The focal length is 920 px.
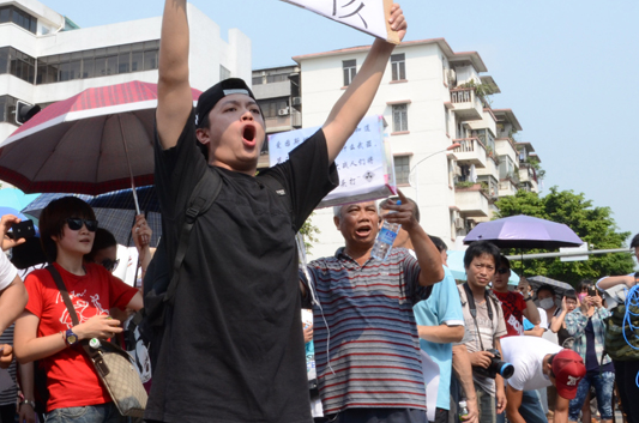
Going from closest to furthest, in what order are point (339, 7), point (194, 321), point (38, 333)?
point (194, 321)
point (339, 7)
point (38, 333)

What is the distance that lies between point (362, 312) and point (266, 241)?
65.6 inches

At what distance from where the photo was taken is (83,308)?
438 centimetres

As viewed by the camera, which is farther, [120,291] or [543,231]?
[543,231]

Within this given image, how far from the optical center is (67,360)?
420cm

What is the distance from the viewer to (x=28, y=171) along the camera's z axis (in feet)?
17.4

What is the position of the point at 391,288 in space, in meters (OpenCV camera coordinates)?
(0.34, 0.36, 4.53)

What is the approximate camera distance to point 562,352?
7202mm

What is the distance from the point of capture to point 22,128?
16.0 feet

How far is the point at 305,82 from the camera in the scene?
2090 inches

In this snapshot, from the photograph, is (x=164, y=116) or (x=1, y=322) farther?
(x=1, y=322)

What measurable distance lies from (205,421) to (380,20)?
1792 mm

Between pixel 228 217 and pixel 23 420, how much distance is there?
385cm

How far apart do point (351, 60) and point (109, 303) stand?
158 ft

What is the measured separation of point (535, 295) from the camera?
15.0 metres

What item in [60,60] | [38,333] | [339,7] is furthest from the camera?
[60,60]

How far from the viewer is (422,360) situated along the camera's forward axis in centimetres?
508

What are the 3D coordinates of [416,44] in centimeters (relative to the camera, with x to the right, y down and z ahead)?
(536, -923, 5123)

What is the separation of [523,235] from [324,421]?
568 cm

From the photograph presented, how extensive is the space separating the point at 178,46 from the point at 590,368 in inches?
384

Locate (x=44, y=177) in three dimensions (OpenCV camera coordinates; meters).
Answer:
(-1.63, -0.20, 5.39)

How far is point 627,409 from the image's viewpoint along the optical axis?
8666 mm

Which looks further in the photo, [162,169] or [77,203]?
[77,203]
